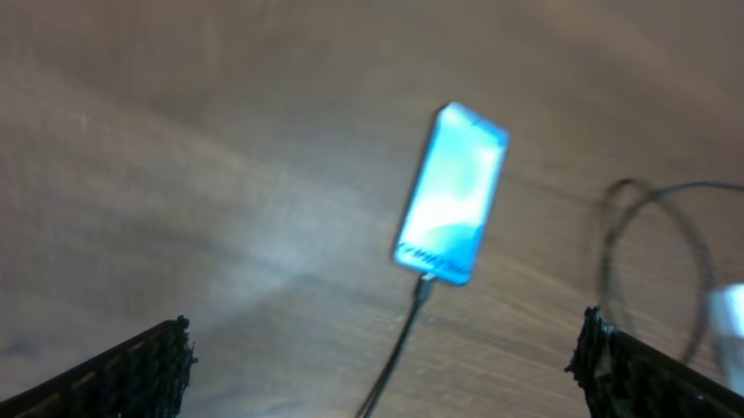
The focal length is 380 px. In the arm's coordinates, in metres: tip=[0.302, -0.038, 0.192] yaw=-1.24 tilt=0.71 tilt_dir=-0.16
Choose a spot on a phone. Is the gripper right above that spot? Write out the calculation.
Phone: at (435, 250)
Going straight down, the gripper lands at: (269, 293)
Gap right in the image ≈ 0.138 m
Gap up in the image ≈ 0.036 m
Image right, in the arm's axes = (cos(yaw), sin(yaw)) = (cos(-1.24), sin(-1.24)) = (0.325, -0.946)
Image up, in the arm's axes = (-sin(yaw), cos(yaw)) = (0.946, 0.325)
Move = gap right · image right + gap up · image up = 0.138 · (0.325, -0.946) + 0.036 · (0.946, 0.325) = (0.079, -0.119) m
Goal = tip + move = (0.302, -0.038) + (0.079, -0.119) = (0.381, -0.157) m
Length of the move = √(0.079² + (-0.119)²) = 0.143 m
Lined up (within 0.02 m)? 0.143 ≥ 0.02, so no
